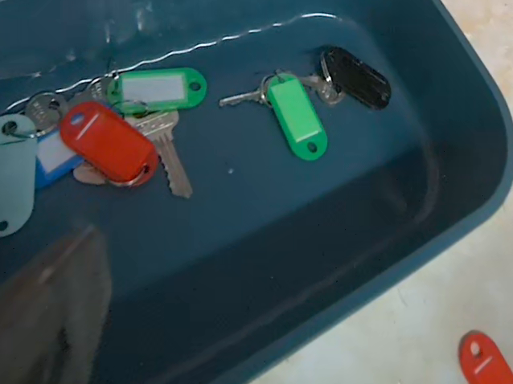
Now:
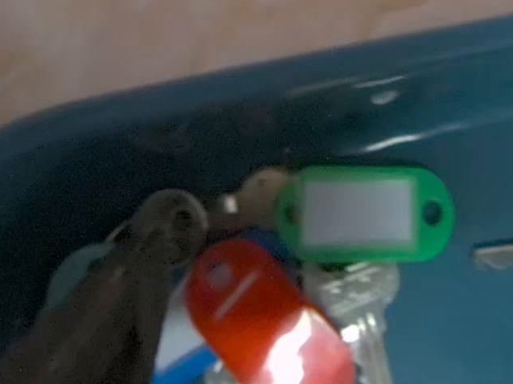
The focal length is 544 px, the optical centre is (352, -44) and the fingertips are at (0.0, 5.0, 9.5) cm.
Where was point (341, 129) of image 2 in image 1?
[140, 49]
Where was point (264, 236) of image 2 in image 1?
[101, 104]
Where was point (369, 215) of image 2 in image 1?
[160, 89]
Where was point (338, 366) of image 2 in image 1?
[147, 153]
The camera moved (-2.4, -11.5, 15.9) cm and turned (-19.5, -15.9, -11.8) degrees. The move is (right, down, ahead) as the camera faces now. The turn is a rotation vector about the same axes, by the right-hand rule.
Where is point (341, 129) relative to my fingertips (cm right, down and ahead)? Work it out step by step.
In image 1: (140, 49)
Lens distortion: small
With the camera's turn undone = (140, 49) rotated by (19.5, 15.9, 11.8) degrees = (305, -166)
Disparity in y = -166 - 129 = -295 px
Pixels from centre = -166 - (-44) = -122 px
Depth = (focal length * move down - pixels from centre * move ahead) / disparity = (544 * (-11.5) - (-122) * 15.9) / (-295) = (-6256 - (-1939.8)) / (-295) = -4316.2 / (-295) = 14.6 cm
Right of the camera ~ -0.3 cm
Down from the camera ~ 4.4 cm
From the fingertips = (right, down, depth) - fingertips = (-0.3, 4.4, 14.6) - (0.0, 5.0, 9.5) = (-0.3, -0.6, 5.1) cm
Between the fingers? no
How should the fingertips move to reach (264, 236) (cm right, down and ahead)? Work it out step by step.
In image 1: (101, 104)
Lens distortion: small
With the camera's turn undone = (101, 104) rotated by (19.5, 15.9, 11.8) degrees = (266, -123)
Disparity in y = -123 - 236 = -359 px
Pixels from centre = -123 - (-44) = -79 px
Depth = (focal length * move down - pixels from centre * move ahead) / disparity = (544 * (-11.5) - (-79) * 15.9) / (-359) = (-6256 - (-1256.1)) / (-359) = -4999.9 / (-359) = 13.9 cm
Right of the camera ~ -2.3 cm
Down from the camera ~ 6.7 cm
From the fingertips = (right, down, depth) - fingertips = (-2.3, 6.7, 13.9) - (0.0, 5.0, 9.5) = (-2.3, 1.7, 4.4) cm
Between the fingers? no
